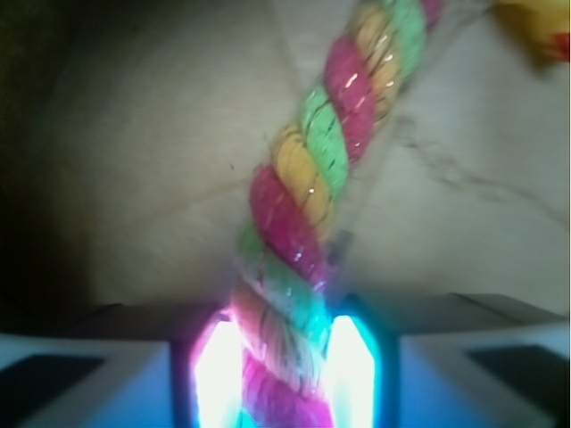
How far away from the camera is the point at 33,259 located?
3.95 inches

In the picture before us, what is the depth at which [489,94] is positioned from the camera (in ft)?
0.29

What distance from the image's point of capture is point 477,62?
8.9 centimetres

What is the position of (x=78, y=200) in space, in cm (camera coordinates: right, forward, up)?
(-6.7, 9.8, 0.6)

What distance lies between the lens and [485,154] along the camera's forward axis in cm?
9.1

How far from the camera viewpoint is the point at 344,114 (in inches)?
3.16

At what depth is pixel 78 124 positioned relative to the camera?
0.10 meters

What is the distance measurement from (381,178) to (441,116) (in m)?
0.03

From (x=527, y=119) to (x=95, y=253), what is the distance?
0.501ft

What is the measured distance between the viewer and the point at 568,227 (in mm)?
90

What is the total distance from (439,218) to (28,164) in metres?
0.14

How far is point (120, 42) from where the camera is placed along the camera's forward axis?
9.5 centimetres

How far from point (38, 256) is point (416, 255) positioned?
0.13 metres

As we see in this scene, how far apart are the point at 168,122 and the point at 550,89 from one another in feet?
0.42

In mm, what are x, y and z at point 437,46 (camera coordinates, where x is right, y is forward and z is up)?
(53, 89, 55)

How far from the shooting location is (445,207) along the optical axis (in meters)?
0.09

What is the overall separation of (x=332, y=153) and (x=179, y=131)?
50 millimetres

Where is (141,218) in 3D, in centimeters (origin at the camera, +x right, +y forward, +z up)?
(-4.3, 9.8, 0.0)
